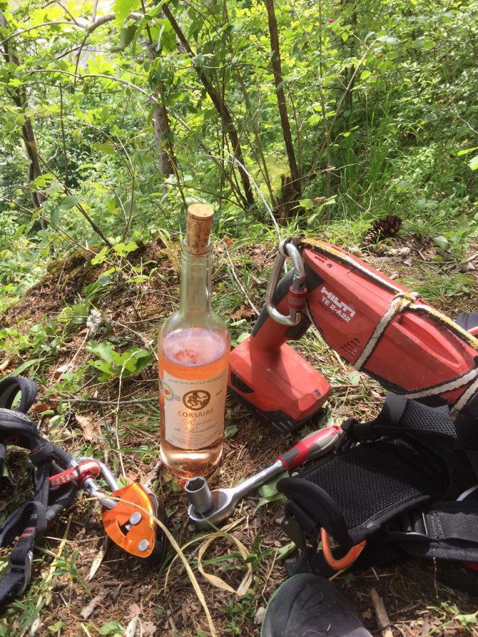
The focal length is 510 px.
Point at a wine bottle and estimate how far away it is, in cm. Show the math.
Pixel: (193, 362)
Edges: (190, 477), (197, 204)
Apparent size = sqrt((197 - 190)^2 + (477 - 204)^2) = 273 px
Physical size ≈ 26.7 cm
Depth = focal length * physical size / apparent size = 510 * 26.7 / 273 = 49.9 cm
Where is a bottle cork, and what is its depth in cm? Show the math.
Pixel: (199, 228)
Edges: (196, 254), (201, 203)
Apparent size = sqrt((201 - 196)^2 + (254 - 203)^2) = 51 px
Physical size ≈ 4.1 cm
Depth = focal length * physical size / apparent size = 510 * 4.1 / 51 = 41.0 cm
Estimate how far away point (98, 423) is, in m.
0.62
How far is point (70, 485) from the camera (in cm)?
51.7
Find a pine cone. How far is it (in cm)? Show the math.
Pixel: (383, 229)
Edges: (363, 241), (400, 218)
Apparent size = sqrt((400 - 363)^2 + (241 - 218)^2) = 44 px
Physical size ≈ 8.0 cm
Depth = focal length * physical size / apparent size = 510 * 8.0 / 44 = 92.7 cm
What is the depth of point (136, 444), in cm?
59.2
